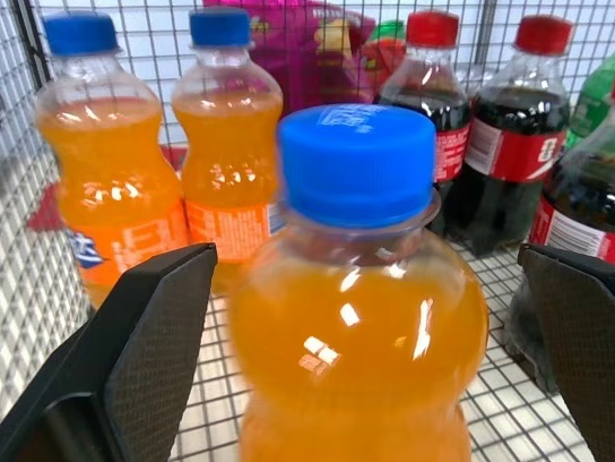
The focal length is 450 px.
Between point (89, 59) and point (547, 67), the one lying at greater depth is point (547, 67).
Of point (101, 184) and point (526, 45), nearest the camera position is point (101, 184).
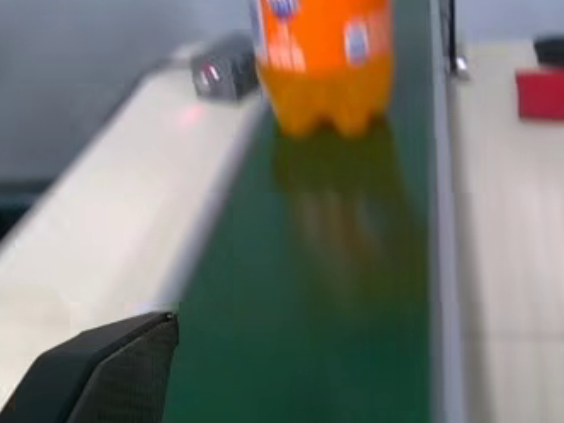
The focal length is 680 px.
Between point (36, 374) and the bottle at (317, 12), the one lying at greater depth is the bottle at (317, 12).
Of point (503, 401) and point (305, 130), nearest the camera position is point (503, 401).
